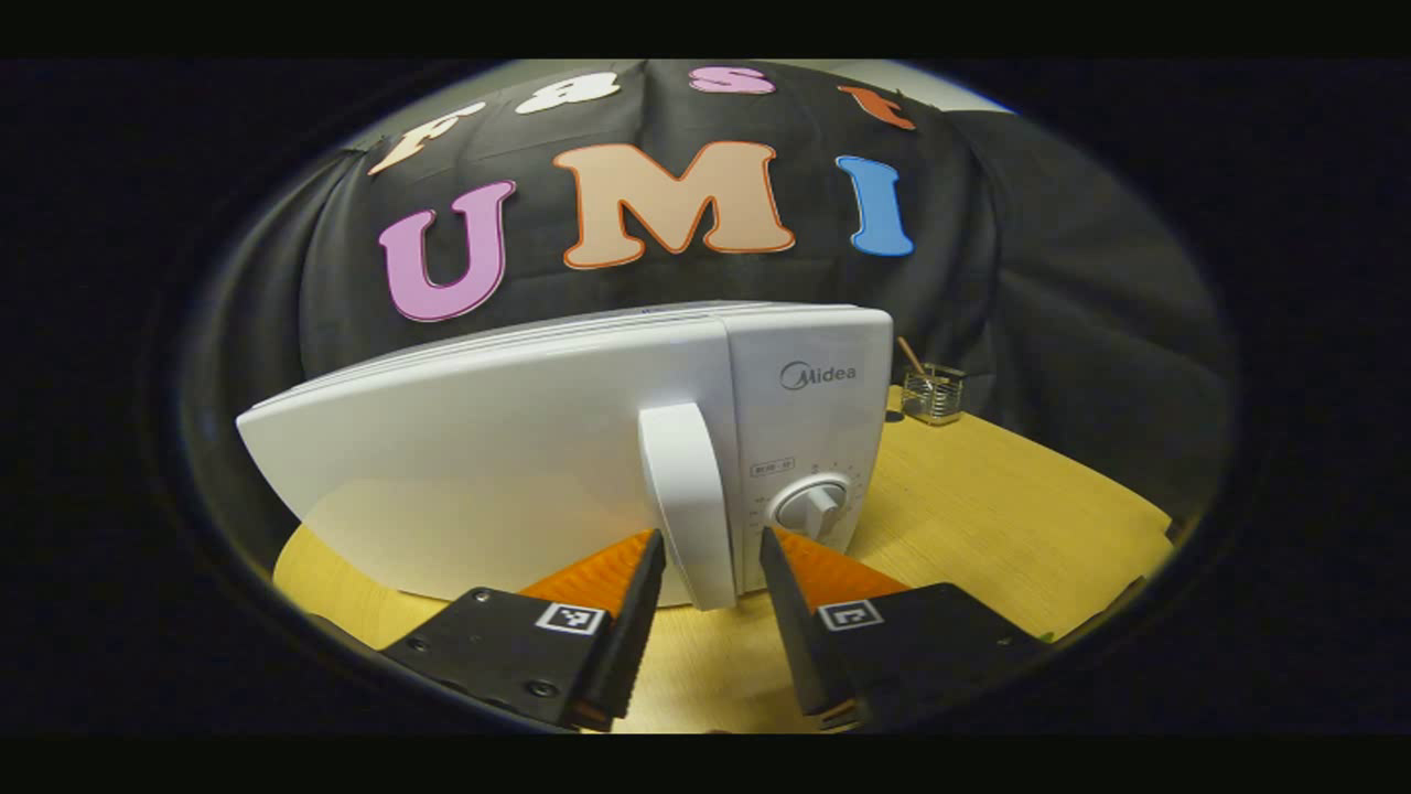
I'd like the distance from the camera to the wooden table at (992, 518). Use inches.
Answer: 9.6 in, roughly.
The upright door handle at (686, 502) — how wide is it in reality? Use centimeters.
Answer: 2.4 cm, roughly.
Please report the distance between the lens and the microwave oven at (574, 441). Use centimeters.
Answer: The depth is 12.8 cm.
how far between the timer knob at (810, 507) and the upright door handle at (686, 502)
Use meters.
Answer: Straight line: 0.072 m.
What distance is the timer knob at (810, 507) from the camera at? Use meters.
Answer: 0.156 m from the camera.
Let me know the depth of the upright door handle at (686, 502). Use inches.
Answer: Approximately 4.5 in.
